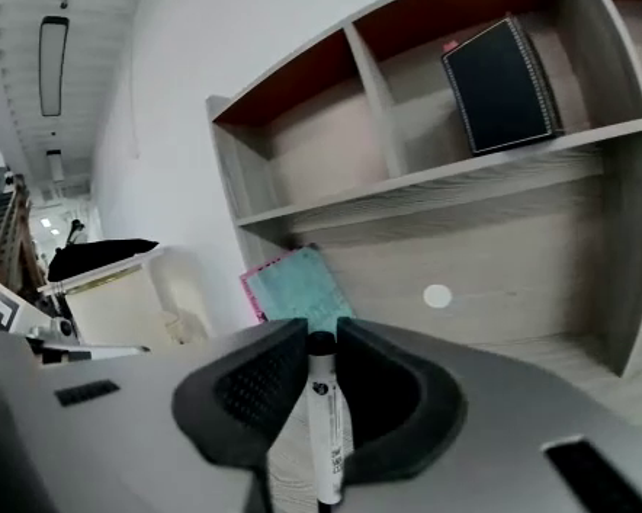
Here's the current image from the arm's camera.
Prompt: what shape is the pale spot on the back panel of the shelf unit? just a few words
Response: round, like a disc

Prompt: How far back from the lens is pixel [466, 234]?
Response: 0.318 m

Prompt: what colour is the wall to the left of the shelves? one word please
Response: white

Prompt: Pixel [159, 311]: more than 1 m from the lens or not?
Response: Nope

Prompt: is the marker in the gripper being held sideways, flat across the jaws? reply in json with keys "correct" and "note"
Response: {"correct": false, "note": "the marker is upright in the photo, not sideways"}

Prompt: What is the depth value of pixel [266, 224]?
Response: 0.459 m

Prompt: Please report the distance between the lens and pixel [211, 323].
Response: 0.965 m

